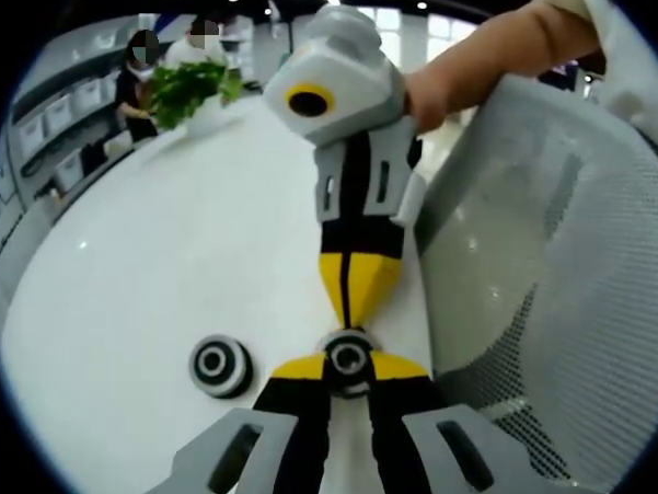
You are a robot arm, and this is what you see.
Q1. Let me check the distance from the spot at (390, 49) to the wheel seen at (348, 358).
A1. The Euclidean distance from the spot at (390, 49) to the wheel seen at (348, 358) measures 483.3 cm.

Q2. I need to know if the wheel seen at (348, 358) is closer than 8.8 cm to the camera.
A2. no

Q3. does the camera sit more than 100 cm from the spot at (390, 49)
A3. yes

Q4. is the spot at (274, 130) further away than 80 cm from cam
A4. no

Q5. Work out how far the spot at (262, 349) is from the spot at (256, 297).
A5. The straight-line distance between the spot at (262, 349) and the spot at (256, 297) is 4.6 cm.

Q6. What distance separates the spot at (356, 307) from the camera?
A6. The picture puts the spot at (356, 307) at a depth of 13.1 cm.

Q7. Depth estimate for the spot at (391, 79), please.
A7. The camera's distance to the spot at (391, 79) comes out to 10.4 cm.

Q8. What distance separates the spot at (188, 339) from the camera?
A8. The spot at (188, 339) appears at a camera distance of 15.1 cm.

